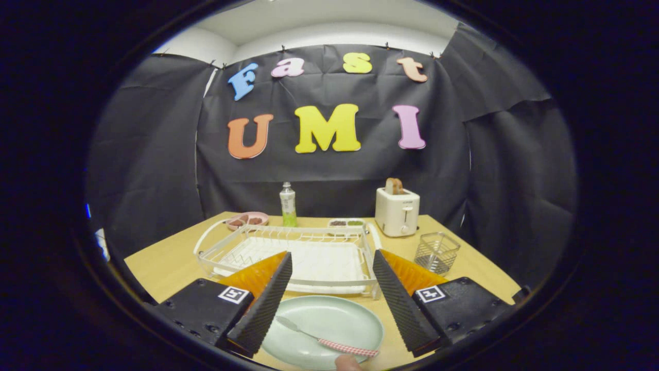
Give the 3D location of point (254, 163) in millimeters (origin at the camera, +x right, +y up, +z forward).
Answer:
(-457, 169, 864)

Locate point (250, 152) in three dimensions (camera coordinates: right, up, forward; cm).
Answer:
(-48.8, 24.4, 85.7)

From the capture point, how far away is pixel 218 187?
0.88m

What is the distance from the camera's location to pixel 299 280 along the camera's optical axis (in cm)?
24.0

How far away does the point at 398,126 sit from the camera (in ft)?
2.69

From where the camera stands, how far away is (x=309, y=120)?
838mm

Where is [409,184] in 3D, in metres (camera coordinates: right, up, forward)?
(0.422, 0.029, 0.865)

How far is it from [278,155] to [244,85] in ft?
2.26

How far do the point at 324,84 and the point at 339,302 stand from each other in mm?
1119

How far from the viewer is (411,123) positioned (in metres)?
0.81

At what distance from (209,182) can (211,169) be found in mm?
103

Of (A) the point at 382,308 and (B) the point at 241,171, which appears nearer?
(A) the point at 382,308

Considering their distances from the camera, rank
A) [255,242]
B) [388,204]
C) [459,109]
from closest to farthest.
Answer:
[255,242] < [388,204] < [459,109]

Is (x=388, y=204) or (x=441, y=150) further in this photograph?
(x=441, y=150)

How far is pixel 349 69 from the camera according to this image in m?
0.79

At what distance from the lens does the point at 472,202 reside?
2.442 feet

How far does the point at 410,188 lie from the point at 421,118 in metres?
0.49

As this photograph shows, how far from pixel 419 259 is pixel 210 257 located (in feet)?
1.86

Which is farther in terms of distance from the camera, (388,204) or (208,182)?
(208,182)

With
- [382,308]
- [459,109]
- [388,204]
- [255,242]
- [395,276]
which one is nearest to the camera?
[395,276]

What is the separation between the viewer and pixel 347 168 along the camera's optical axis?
863 millimetres

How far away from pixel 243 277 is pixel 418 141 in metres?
0.99

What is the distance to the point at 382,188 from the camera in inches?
27.99
